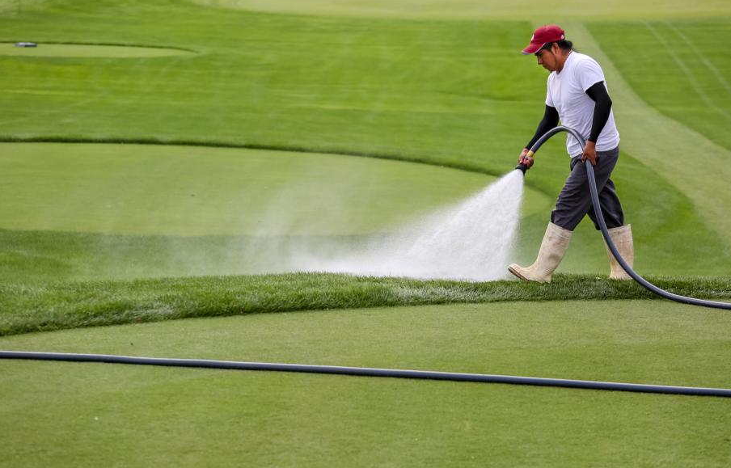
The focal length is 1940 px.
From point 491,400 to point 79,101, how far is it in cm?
2418

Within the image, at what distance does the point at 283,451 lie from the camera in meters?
7.00

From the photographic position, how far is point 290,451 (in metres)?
7.00

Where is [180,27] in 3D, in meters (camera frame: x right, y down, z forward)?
(-5.17, -5.77, 54.26)

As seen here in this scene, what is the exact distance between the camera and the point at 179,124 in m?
27.1

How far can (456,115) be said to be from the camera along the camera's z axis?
31202 millimetres

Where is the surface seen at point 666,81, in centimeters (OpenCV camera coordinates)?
(601, -305, 3861)

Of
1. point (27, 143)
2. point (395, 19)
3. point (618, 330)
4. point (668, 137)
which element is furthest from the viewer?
point (395, 19)

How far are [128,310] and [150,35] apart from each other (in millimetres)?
40724

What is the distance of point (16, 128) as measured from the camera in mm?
25056

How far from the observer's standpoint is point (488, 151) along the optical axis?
24808 mm

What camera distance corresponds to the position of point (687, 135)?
92.6 ft

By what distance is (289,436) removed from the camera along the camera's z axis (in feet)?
23.8

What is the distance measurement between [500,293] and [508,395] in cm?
347

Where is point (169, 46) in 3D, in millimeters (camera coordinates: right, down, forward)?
(-4759, -4553, 47034)

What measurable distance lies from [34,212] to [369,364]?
748 centimetres

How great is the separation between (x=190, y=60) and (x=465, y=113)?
11.3 meters

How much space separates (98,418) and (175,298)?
3.63 metres

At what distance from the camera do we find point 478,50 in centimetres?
4634

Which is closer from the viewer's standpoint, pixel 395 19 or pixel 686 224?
pixel 686 224

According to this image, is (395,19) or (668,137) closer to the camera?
(668,137)

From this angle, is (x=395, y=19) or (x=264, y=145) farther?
(x=395, y=19)

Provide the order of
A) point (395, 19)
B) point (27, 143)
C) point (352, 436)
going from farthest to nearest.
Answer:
point (395, 19)
point (27, 143)
point (352, 436)
